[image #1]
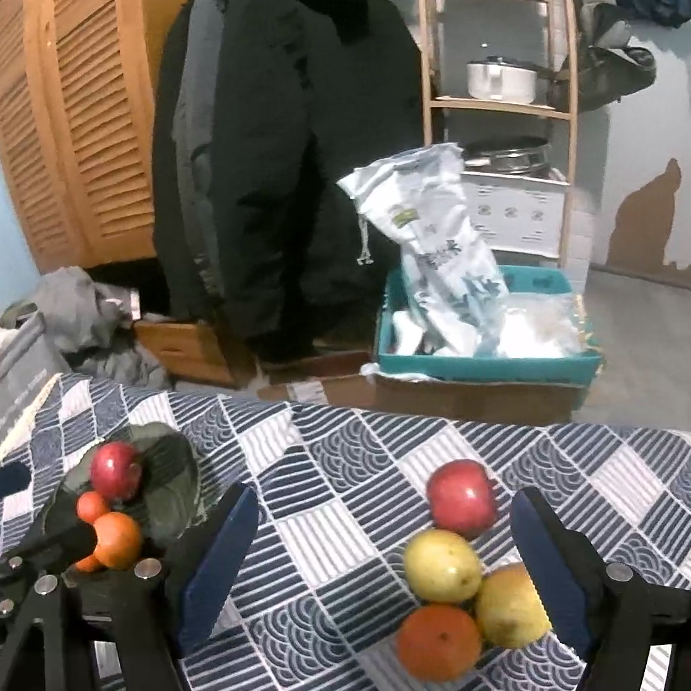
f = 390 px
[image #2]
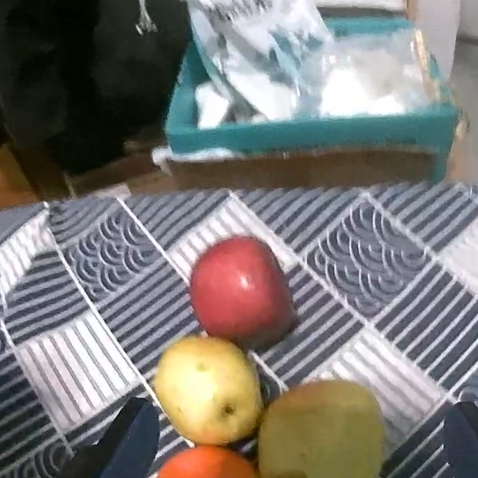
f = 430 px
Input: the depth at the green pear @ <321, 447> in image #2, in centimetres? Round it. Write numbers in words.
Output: Twenty centimetres.
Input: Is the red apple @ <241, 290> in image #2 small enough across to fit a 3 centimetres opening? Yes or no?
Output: No.
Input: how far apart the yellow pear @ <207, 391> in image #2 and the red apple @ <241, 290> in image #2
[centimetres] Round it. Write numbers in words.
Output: Six centimetres.
